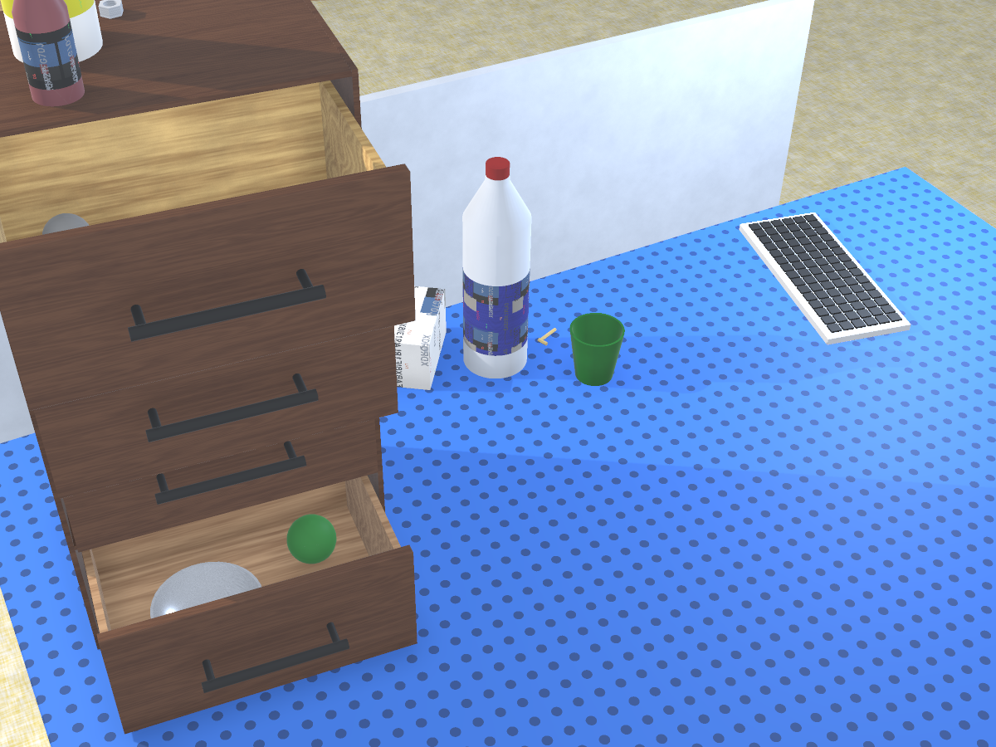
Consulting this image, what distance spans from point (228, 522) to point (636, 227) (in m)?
1.167

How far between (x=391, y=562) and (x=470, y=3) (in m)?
3.669

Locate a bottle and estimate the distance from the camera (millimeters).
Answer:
(495,275), 1687 millimeters

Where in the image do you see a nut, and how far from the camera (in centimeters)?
[110,8], 119.7 centimeters

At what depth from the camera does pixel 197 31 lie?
1.185 meters

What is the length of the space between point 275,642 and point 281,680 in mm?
63

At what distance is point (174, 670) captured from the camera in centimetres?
131.7

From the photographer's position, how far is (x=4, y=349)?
1.966 metres

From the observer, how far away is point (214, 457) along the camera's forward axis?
3.960 ft

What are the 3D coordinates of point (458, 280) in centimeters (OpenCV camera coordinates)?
(-6.9, -16.2, 232.0)

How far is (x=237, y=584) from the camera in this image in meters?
1.478

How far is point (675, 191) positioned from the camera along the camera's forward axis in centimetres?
244.8

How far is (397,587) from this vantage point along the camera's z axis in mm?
1371

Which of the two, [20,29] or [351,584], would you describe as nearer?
[20,29]

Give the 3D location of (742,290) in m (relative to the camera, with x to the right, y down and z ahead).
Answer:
(0.362, -0.122, 1.959)

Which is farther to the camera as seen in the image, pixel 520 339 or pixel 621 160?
pixel 621 160

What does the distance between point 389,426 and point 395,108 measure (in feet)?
1.903

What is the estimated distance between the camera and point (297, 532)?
1.494 m

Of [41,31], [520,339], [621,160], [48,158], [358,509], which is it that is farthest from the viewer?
[621,160]
